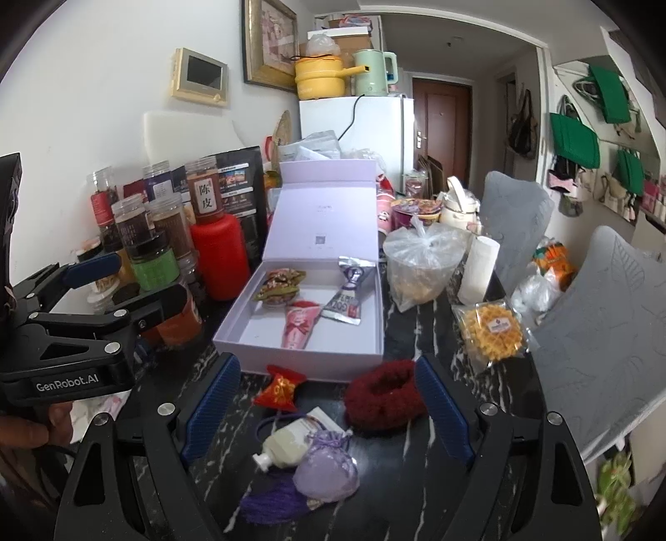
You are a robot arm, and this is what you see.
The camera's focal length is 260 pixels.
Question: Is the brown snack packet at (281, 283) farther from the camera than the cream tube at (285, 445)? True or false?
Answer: True.

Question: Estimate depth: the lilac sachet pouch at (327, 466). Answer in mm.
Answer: Looks like 192 millimeters.

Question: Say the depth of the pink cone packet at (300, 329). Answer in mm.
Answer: Approximately 389 millimeters.

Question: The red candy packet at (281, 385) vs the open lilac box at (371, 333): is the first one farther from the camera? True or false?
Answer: False.

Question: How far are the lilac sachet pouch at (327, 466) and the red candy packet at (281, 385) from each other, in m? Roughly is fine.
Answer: My estimate is 0.11 meters.

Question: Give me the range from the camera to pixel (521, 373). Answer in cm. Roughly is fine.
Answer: Looks like 29 centimeters.

